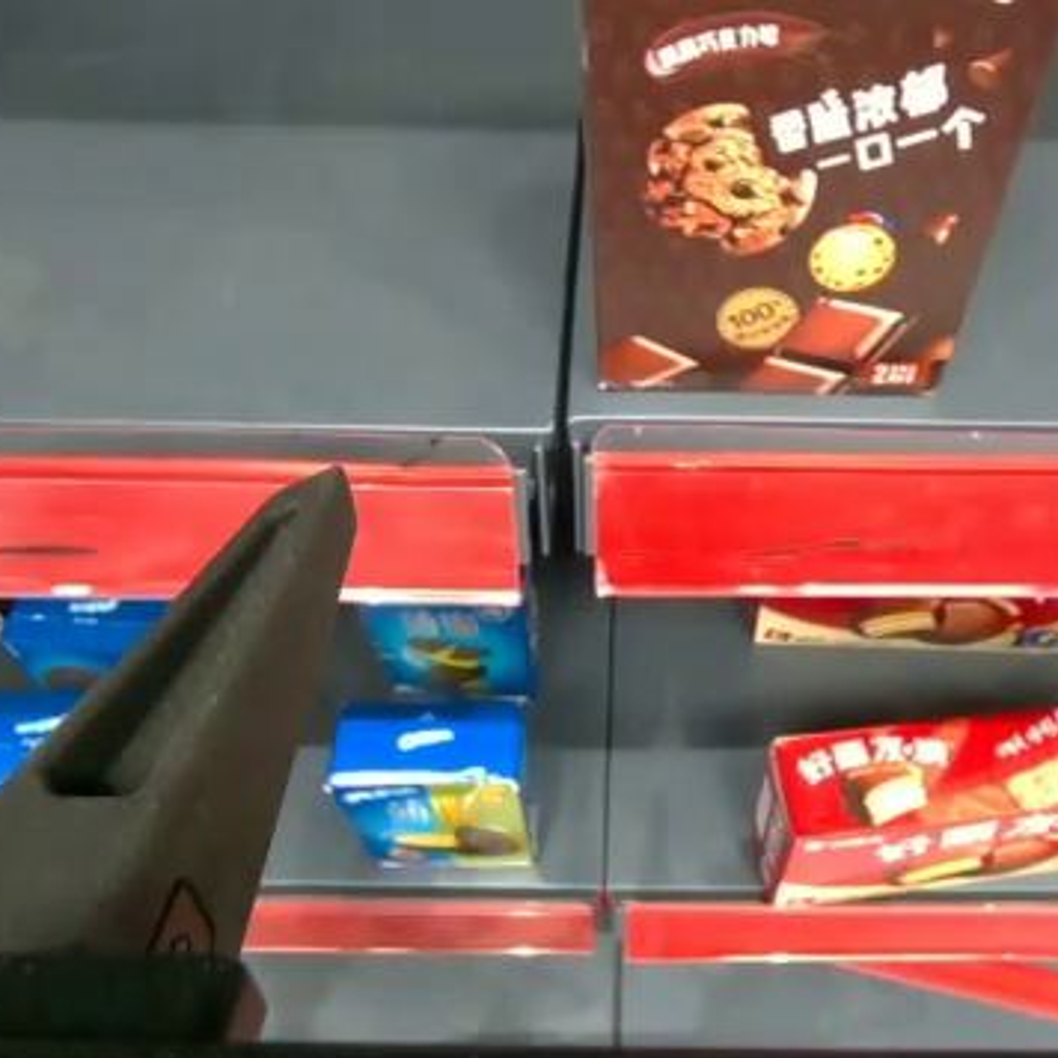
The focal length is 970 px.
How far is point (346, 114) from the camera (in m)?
0.348
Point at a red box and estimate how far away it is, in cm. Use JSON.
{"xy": [901, 806], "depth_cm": 49.8}
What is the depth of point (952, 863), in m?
0.538
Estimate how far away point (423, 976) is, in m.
0.653
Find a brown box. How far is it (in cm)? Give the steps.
Location: (803, 120)
Opposite edges: (589, 197), (1000, 197)
Apparent span = 1000 - 589 = 411 px
Real span: about 8.9 cm
Depth = focal length * real span / apparent span = 970 * 8.9 / 411 = 21.0 cm
